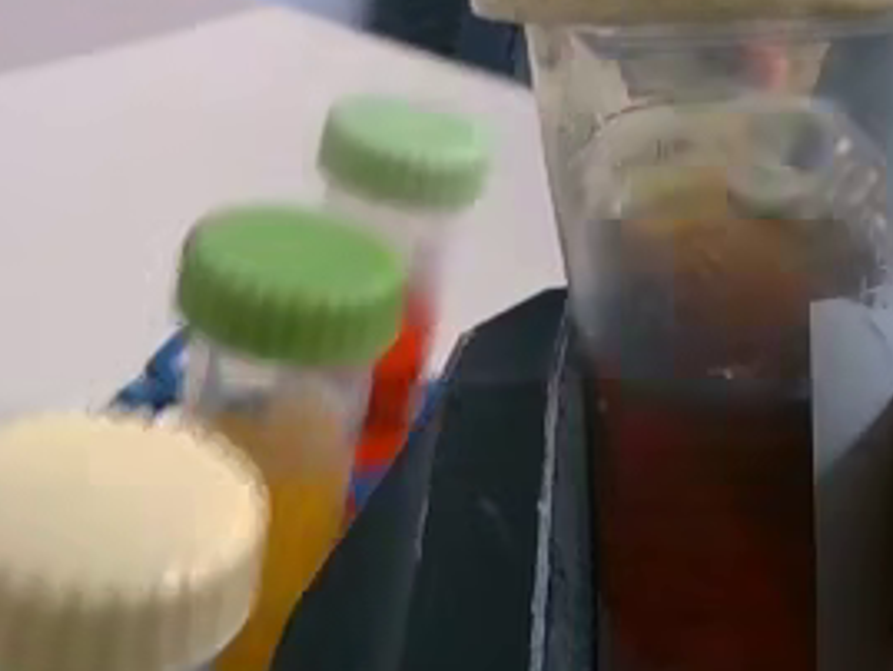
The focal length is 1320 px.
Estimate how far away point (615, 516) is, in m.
0.083
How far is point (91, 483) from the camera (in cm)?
14.1
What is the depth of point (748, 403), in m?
0.079
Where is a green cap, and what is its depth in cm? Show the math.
Location: (277, 284)
Opposite edges: (179, 269), (399, 301)
Size in pixels = sqrt((399 - 179)^2 + (301 - 269)^2) = 222 px
Real size ≈ 3.4 cm
Distance = focal length * real size / size in pixels = 1320 * 3.4 / 222 = 20.2 cm
